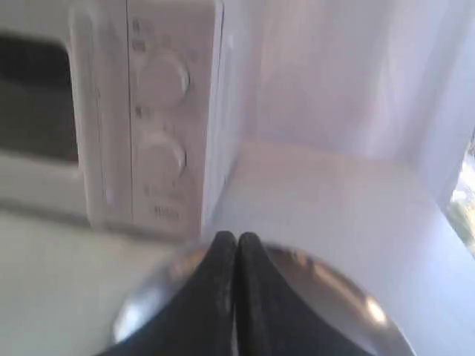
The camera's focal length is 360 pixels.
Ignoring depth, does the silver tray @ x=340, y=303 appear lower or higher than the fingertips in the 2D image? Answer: In the 2D image, the silver tray @ x=340, y=303 appears lower than the fingertips.
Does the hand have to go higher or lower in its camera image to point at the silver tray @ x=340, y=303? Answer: Looks like down.
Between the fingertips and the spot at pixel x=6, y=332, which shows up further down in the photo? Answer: In the photo, the spot at pixel x=6, y=332 appears further down.
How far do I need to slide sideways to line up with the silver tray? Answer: Maybe 10.8 cm right.
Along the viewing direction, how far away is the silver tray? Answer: Looks like 37.3 cm.
